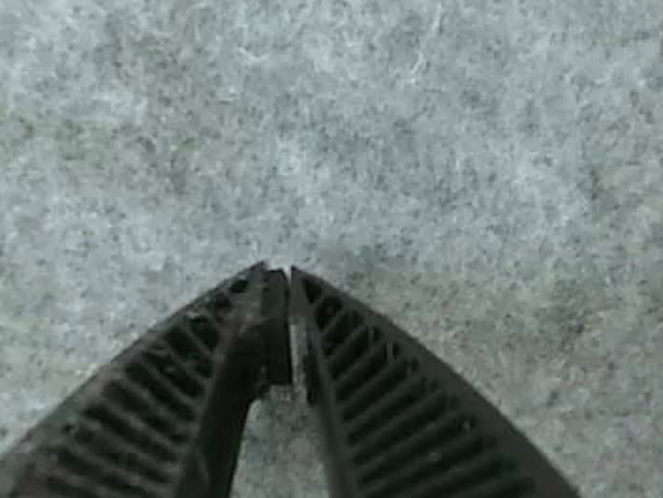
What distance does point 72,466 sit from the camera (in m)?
0.10

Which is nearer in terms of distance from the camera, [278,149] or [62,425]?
[62,425]

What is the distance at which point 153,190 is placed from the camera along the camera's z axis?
131 mm

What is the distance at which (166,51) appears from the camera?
128 millimetres

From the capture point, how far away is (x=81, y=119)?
128 millimetres

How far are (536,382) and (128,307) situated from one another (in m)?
0.07

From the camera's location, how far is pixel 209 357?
0.11 m

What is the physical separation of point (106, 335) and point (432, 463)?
6.0 centimetres

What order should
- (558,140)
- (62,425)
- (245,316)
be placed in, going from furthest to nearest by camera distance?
(558,140)
(245,316)
(62,425)

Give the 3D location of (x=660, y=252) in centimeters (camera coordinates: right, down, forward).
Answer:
(5.5, 0.1, 14.5)

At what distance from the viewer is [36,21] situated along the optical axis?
125 millimetres

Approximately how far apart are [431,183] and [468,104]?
0.01 m

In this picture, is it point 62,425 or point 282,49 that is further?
point 282,49

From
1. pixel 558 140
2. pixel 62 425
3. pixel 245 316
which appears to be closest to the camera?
pixel 62 425

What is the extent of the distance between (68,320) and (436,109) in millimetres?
66

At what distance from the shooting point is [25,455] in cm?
9.4

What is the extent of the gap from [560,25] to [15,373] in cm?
10.2

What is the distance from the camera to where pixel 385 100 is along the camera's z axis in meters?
0.13

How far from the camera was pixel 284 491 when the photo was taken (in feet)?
0.46

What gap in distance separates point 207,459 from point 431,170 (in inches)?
2.34

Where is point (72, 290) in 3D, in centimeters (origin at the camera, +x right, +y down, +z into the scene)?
(-4.0, 0.6, 13.1)

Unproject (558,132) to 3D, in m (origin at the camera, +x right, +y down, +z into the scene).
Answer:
(0.037, -0.019, 0.140)
